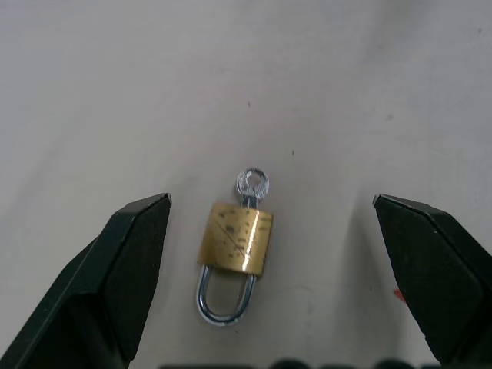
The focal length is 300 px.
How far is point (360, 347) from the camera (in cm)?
8.8
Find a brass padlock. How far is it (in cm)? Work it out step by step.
Pixel: (234, 244)
Edges: (218, 324), (249, 168)
Apparent size = sqrt((249 - 218)^2 + (324 - 168)^2) = 159 px
True size: about 5.4 cm
Depth = focal length * true size / apparent size = 300 * 5.4 / 159 = 10.2 cm
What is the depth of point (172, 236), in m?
0.10
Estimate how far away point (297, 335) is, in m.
0.09
